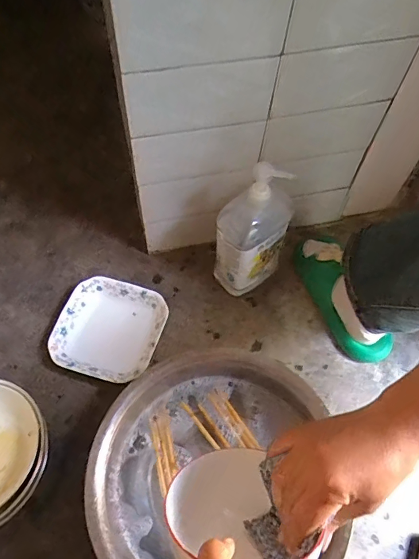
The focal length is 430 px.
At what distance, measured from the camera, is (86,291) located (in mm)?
777

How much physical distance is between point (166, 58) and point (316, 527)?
486 millimetres

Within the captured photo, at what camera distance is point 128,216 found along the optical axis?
2.958 ft

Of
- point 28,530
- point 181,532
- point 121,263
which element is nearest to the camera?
point 181,532

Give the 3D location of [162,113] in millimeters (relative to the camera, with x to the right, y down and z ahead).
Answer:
(-61, -215, 551)

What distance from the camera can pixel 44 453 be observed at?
0.59 metres

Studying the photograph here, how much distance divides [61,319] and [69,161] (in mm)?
411

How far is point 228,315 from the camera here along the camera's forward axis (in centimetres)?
78.2

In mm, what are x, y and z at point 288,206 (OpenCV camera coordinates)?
(122, -113, 660)

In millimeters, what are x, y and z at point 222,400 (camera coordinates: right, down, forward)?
(21, 188, 663)

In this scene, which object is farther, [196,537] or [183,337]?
[183,337]

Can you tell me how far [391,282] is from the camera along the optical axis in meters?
0.59

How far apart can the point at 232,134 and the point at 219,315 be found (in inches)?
12.68

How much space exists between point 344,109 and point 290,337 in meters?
0.39

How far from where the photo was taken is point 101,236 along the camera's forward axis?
2.841 feet

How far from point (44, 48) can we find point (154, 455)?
102.4 cm

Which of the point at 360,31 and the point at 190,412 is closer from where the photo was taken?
the point at 360,31

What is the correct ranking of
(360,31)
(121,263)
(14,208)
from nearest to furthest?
1. (360,31)
2. (121,263)
3. (14,208)

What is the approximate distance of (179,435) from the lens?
63.8 cm

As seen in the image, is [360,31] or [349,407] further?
[349,407]

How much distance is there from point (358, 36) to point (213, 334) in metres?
0.50

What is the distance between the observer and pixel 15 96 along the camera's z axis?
41.99 inches

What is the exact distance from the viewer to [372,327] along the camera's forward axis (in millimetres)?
682
